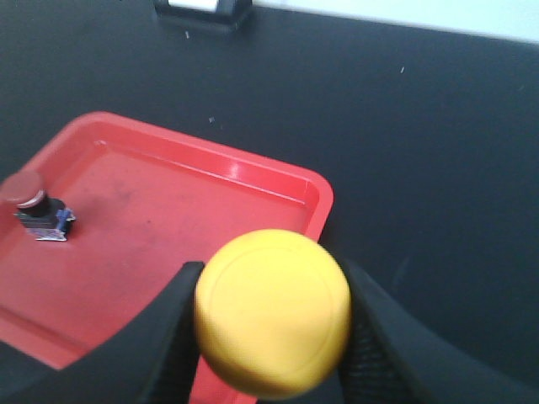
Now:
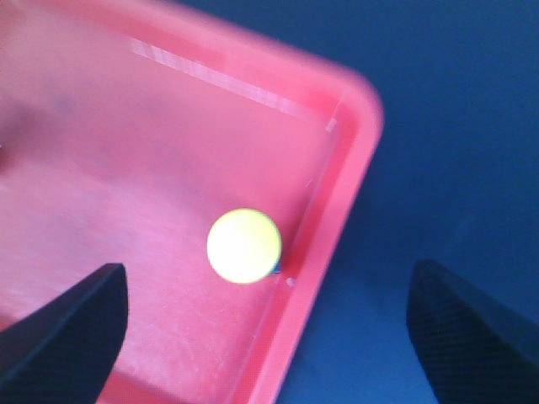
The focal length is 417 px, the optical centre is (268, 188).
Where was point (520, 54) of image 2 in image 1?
[431, 156]
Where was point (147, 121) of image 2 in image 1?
[180, 203]
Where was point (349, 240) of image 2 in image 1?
hidden
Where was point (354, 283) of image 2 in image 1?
hidden
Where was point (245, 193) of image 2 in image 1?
hidden
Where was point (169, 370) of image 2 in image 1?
hidden
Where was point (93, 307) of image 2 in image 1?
on the gripper
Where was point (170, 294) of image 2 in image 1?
hidden
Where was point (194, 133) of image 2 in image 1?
[211, 209]
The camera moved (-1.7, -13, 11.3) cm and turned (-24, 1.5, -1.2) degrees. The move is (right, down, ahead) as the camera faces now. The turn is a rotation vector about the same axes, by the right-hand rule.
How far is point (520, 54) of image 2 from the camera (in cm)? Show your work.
Match in image 1: (431, 156)
Lens distortion: small
Corrected for the turn = (431, 156) rotated by (24, -1.5, 1.2) degrees = (441, -32)
Parallax in y = -32 − 54 = -86 px
Pixels from centre = -32 − 188 = -220 px
Depth = (focal length × move down − pixels from centre × move ahead) ÷ parallax = (417 × (-13) − (-220) × 11.3) ÷ (-86) = (-5421 − (-2486)) ÷ (-86) = -2935 ÷ (-86) = 34.1 cm
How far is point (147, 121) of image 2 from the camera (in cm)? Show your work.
Match in image 1: (180, 203)
Lens distortion: small
Corrected for the turn = (180, 203) rotated by (24, -1.5, 1.2) degrees = (163, 17)
Parallax in y = 17 − 121 = -104 px
Pixels from centre = 17 − 188 = -171 px
Depth = (focal length × move down − pixels from centre × move ahead) ÷ parallax = (417 × (-13) − (-171) × 11.3) ÷ (-104) = (-5421 − (-1932.3)) ÷ (-104) = -3488.7 ÷ (-104) = 33.5 cm
